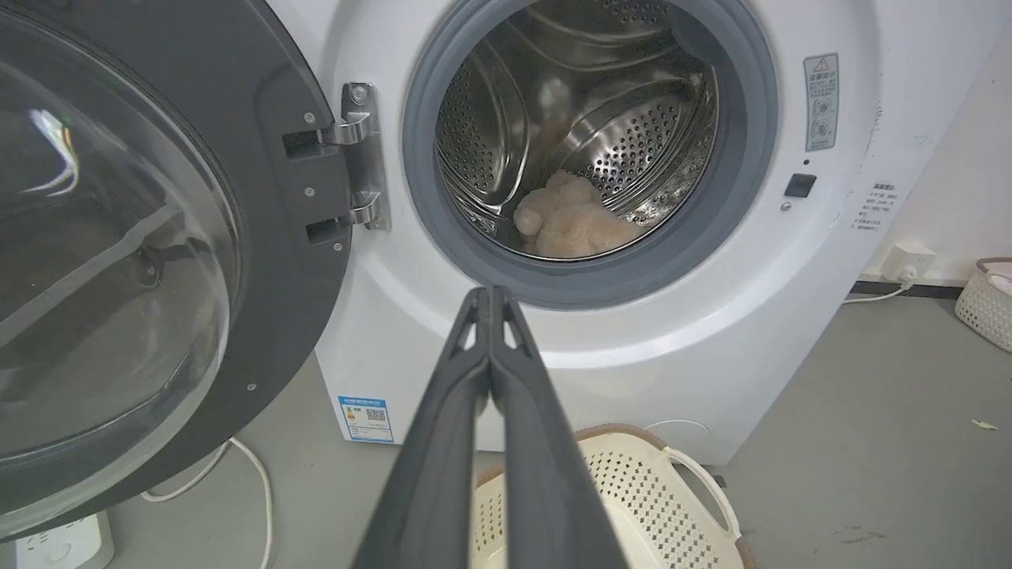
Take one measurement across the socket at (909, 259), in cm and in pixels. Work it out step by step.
True size ≈ 10.6 cm
Edges: (897, 281), (918, 244)
Apparent size = √((918 - 897)² + (281 - 244)²) = 43 px
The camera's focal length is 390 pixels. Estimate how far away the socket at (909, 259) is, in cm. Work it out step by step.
Distance from the camera = focal length · true size / apparent size = 390 · 10.6 / 43 = 96.1 cm
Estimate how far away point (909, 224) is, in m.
0.92
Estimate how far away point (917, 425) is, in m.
0.69
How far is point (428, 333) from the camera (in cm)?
46.8
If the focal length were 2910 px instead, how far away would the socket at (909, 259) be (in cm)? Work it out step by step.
Distance from the camera = focal length · true size / apparent size = 2910 · 10.6 / 43 = 717.3 cm
